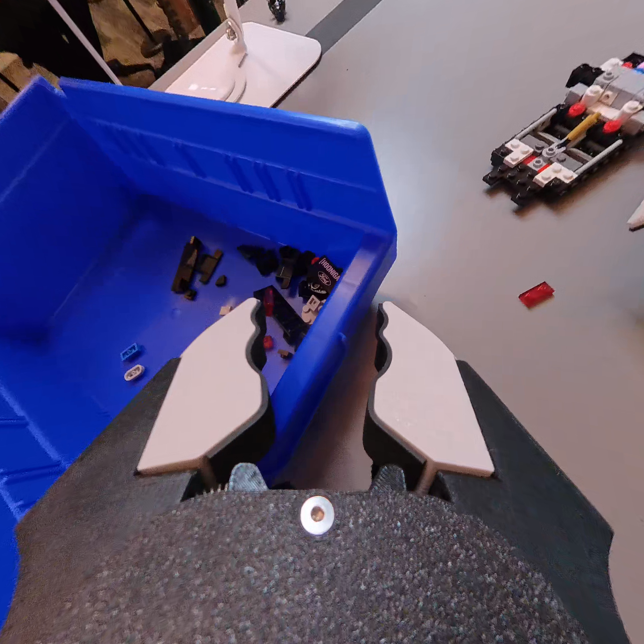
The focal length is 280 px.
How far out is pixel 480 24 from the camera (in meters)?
0.25

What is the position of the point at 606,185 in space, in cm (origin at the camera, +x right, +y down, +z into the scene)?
(17.9, -8.5, 17.5)

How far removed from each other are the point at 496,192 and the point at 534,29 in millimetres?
164

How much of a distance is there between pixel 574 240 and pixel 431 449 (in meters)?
0.18

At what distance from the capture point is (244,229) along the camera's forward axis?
9.38 inches

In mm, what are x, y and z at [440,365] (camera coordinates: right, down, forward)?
(38, 14, 88)

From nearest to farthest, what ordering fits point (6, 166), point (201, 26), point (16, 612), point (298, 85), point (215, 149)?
point (16, 612)
point (215, 149)
point (6, 166)
point (298, 85)
point (201, 26)

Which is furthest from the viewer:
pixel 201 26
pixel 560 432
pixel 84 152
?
pixel 201 26

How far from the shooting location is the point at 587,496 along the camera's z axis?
13.1 centimetres

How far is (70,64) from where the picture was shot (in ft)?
4.47

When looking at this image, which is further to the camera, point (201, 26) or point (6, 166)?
point (201, 26)

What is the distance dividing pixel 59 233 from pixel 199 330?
6.59 inches

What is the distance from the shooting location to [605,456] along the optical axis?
134 millimetres

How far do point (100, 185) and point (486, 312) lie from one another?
34.6 centimetres

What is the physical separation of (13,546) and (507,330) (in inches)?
9.97

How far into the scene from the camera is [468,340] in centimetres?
16.8

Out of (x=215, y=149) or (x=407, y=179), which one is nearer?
(x=215, y=149)

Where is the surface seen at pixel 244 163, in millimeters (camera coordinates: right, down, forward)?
(-45, -91, 161)

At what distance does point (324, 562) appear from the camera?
43 mm

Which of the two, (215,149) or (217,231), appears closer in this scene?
(215,149)

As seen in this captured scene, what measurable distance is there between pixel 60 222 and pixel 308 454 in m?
0.29

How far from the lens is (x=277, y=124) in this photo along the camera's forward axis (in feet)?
0.41

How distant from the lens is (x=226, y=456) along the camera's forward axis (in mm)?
64
